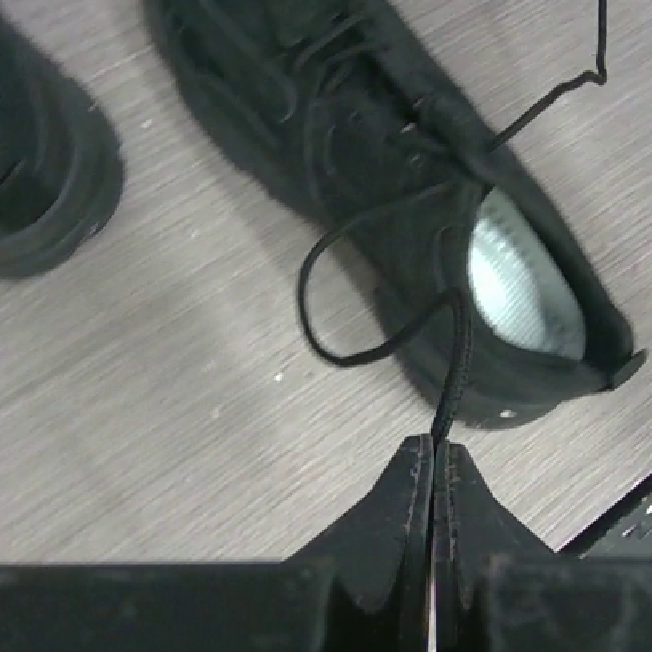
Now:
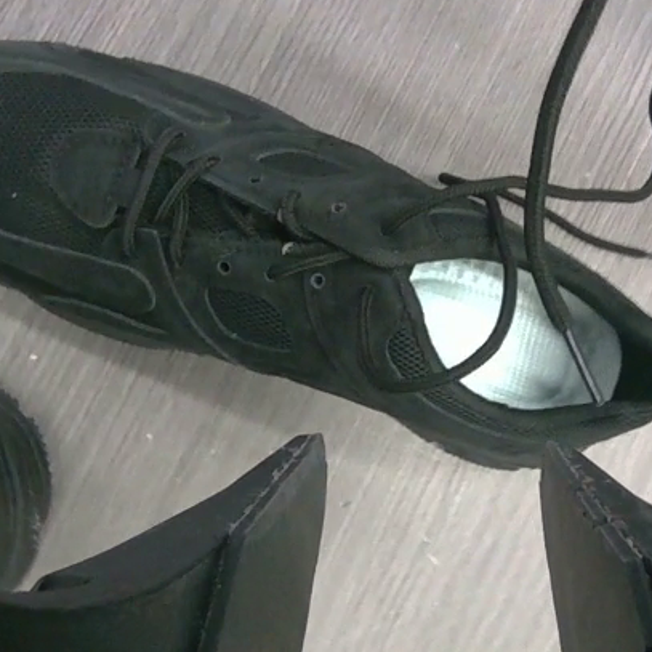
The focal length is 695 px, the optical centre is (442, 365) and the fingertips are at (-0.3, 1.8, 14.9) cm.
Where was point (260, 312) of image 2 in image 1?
[363, 162]
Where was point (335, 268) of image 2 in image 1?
[435, 158]
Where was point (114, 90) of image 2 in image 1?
out of view
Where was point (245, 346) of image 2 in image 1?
[334, 184]
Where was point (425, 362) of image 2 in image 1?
[458, 260]
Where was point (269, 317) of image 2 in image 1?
[368, 169]
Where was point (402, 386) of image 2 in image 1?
[434, 268]
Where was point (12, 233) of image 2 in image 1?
[221, 11]
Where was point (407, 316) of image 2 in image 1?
[465, 219]
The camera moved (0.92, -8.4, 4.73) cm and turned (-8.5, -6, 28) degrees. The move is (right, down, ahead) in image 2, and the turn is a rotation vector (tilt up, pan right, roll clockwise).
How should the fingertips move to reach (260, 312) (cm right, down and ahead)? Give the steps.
Same point in image 1: (363, 162)
Lens distortion: small
With the camera's turn undone = (363, 162) rotated by (8.5, 6, -28) degrees = (317, 99)
Parallax in y = 99 − 312 = -213 px
Pixels from centre = 99 − 365 = -266 px
Depth = (focal length × move down − pixels from centre × move ahead) / parallax = (695 × (-8.4) − (-266) × 4.73) / (-213) = (-5838 − (-1258.18)) / (-213) = -4579.82 / (-213) = 21.5 cm
Right of the camera = (x − centre x) × depth / focal length = (260 − 442) × 21.5 / 695 = -5.6 cm
Down from the camera = (y − centre y) × depth / focal length = (312 − 365) × 21.5 / 695 = -1.6 cm
Offset = (right, down, depth) − fingertips = (-5.6, -1.6, 21.5) − (-0.3, 1.8, 14.9) = (-5.3, -3.4, 6.6) cm
Between the fingers? no
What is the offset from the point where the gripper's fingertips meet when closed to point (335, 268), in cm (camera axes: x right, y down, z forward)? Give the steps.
Same point in image 1: (435, 158)
Lens distortion: small
With the camera's turn undone = (435, 158) rotated by (8.5, 6, -28) degrees = (379, 56)
Parallax in y = 56 − 268 = -212 px
Pixels from centre = 56 − 365 = -309 px
Depth = (focal length × move down − pixels from centre × move ahead) / parallax = (695 × (-8.4) − (-309) × 4.73) / (-212) = (-5838 − (-1461.57)) / (-212) = -4376.43 / (-212) = 20.6 cm
Right of the camera = (x − centre x) × depth / focal length = (335 − 442) × 20.6 / 695 = -3.2 cm
Down from the camera = (y − centre y) × depth / focal length = (268 − 365) × 20.6 / 695 = -2.9 cm
Offset = (right, down, depth) − fingertips = (-3.2, -2.9, 20.6) − (-0.3, 1.8, 14.9) = (-2.9, -4.7, 5.7) cm
Between the fingers? no
